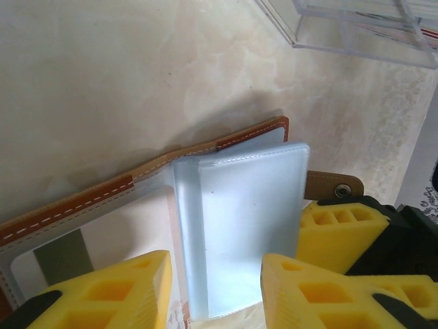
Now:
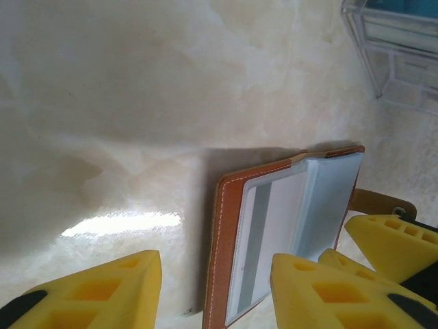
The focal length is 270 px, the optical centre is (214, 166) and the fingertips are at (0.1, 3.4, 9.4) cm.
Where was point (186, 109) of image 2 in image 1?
out of view
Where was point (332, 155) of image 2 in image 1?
[228, 144]
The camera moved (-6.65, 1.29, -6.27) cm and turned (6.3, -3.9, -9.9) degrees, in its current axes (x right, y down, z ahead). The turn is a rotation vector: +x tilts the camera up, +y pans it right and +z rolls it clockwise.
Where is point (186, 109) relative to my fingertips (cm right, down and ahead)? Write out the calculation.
In image 1: out of view, so can't triangulate
Estimated depth ≈ 11.3 cm
Right of the camera = (x − centre x) × depth / focal length = (186 − 214) × 11.3 / 270 = -1.2 cm
Down from the camera = (y − centre y) × depth / focal length = (109 − 166) × 11.3 / 270 = -2.4 cm
From the fingertips = (right, down, depth) − fingertips = (-1.2, -2.4, 11.3) − (0.1, 3.4, 9.4) = (-1.3, -5.8, 1.9) cm
Between the fingers? no
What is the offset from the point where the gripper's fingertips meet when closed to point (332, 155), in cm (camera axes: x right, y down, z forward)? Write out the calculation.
In image 1: (228, 144)
Lens distortion: small
With the camera's turn undone = (228, 144) rotated by (-6.3, 3.9, 9.9) degrees = (247, 178)
Shift in x = 247 − 332 = -85 px
Pixels from centre = 247 − 214 = 33 px
Depth = (focal length × move right − pixels from centre × move ahead) / shift = (270 × (-6.65) − 33 × (-6.27)) / (-85) = (-1795.5 − (-206.91)) / (-85) = -1588.59 / (-85) = 18.7 cm
Right of the camera = (x − centre x) × depth / focal length = (332 − 214) × 18.7 / 270 = 8.2 cm
Down from the camera = (y − centre y) × depth / focal length = (155 − 166) × 18.7 / 270 = -0.8 cm
From the fingertips = (right, down, depth) − fingertips = (8.2, -0.8, 18.7) − (0.1, 3.4, 9.4) = (8.1, -4.2, 9.3) cm
Between the fingers? no
